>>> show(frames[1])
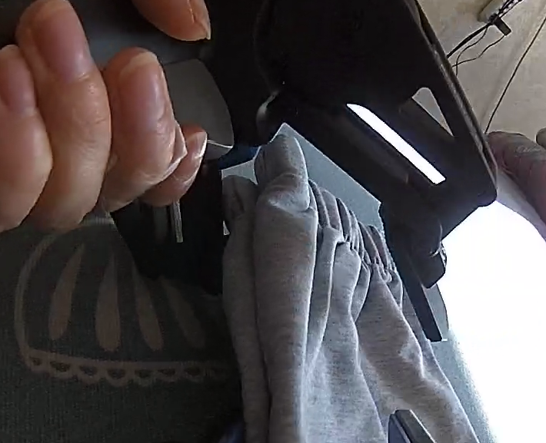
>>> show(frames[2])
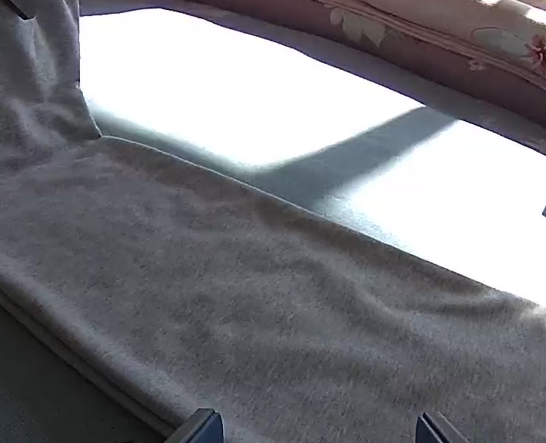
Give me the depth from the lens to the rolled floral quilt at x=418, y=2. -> about 41.8 inches
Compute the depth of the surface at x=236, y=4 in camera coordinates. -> about 49.2 inches
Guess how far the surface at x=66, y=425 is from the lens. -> about 9.3 inches
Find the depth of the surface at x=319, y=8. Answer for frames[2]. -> about 46.1 inches
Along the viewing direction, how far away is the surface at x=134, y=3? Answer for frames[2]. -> about 45.7 inches
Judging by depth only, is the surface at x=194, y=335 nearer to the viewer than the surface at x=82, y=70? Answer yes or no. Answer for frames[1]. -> no
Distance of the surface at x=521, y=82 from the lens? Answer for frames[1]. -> about 68.3 inches
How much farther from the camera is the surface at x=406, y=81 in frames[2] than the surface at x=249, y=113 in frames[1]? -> 32.1 inches
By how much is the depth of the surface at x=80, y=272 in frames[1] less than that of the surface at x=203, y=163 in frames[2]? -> 11.2 inches
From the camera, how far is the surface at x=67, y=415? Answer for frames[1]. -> about 6.3 inches
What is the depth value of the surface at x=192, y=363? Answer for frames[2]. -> about 11.2 inches
